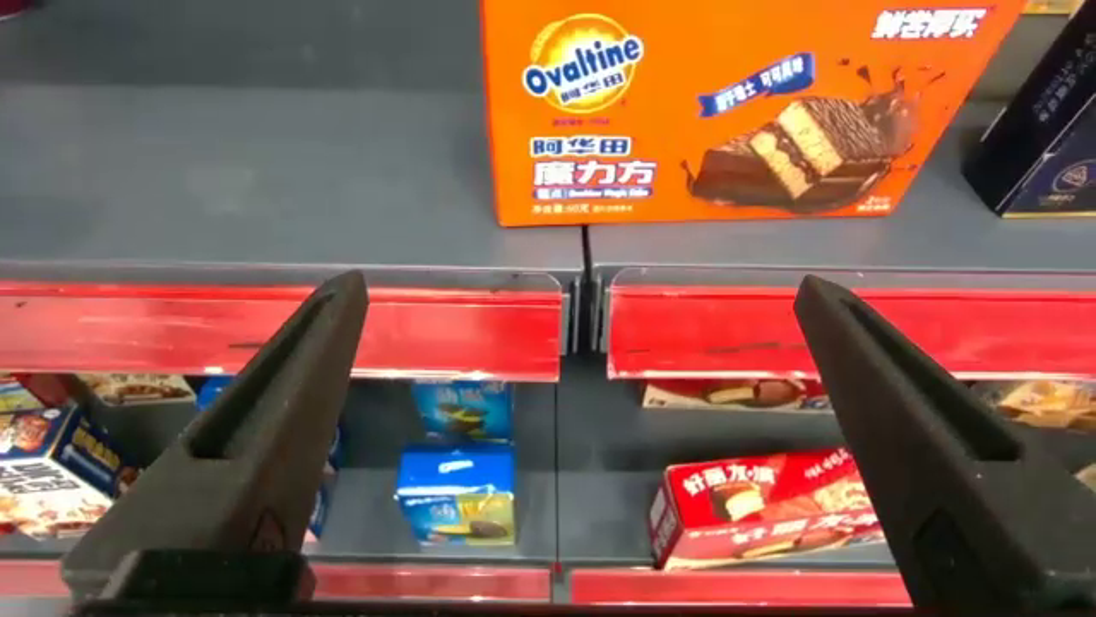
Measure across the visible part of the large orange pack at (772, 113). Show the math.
True size: about 17.0 cm
Edges: (490, 113), (953, 113)
Size in pixels = 953 - 490 = 463 px
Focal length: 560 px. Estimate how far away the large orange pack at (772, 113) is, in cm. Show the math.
Distance from the camera = focal length * true size / size in pixels = 560 * 17.0 / 463 = 20.6 cm
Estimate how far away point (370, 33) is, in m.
0.336
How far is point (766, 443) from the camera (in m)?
0.615
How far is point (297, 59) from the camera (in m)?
0.320
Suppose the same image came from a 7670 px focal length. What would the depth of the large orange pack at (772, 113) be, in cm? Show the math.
Distance from the camera = focal length * true size / size in pixels = 7670 * 17.0 / 463 = 281.6 cm
